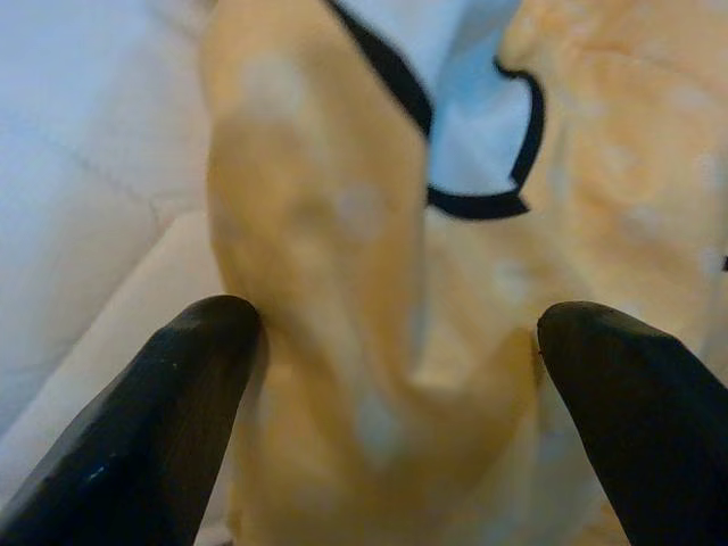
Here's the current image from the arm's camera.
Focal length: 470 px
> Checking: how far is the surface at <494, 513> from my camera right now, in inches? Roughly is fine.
4 inches
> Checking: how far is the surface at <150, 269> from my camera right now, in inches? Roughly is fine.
5 inches
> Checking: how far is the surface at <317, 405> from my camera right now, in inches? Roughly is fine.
4 inches
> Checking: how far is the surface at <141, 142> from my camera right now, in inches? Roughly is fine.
6 inches
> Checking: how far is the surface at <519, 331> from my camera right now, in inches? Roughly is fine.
4 inches
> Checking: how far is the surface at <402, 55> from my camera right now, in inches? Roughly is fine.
3 inches
